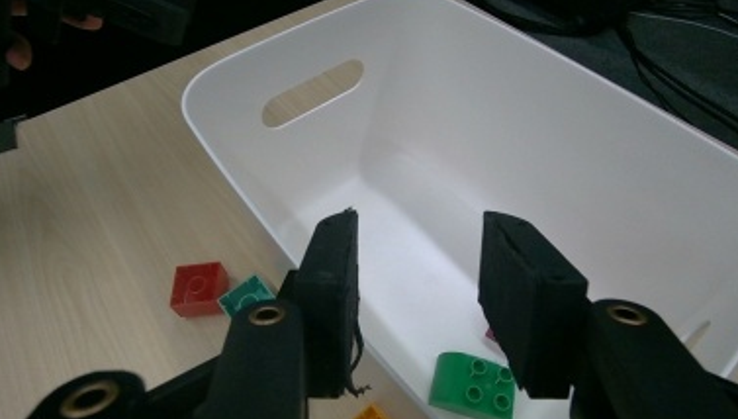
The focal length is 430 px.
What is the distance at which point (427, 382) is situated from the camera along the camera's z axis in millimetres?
270

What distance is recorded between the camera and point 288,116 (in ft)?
1.41

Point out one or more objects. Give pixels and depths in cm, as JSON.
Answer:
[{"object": "green block", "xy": [472, 386], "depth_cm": 24.4}]

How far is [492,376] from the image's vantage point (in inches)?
9.83

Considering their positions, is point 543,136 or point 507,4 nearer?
point 543,136

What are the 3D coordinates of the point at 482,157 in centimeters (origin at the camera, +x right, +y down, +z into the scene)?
(8.6, -3.9, 32.1)

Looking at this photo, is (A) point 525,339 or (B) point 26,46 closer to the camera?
(A) point 525,339

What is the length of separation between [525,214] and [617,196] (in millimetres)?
78

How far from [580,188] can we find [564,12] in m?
1.67

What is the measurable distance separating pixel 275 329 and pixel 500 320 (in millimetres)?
47

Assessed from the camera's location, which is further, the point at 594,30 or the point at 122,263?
the point at 594,30

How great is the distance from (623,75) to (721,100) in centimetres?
31.1

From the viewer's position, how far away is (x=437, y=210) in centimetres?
34.7

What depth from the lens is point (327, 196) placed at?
0.35 meters

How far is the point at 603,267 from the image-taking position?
27.3cm

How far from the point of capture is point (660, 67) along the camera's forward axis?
1.47m

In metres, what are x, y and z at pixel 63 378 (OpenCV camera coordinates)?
(-0.201, 0.112, 0.283)

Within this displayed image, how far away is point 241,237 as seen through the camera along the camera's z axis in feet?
1.13
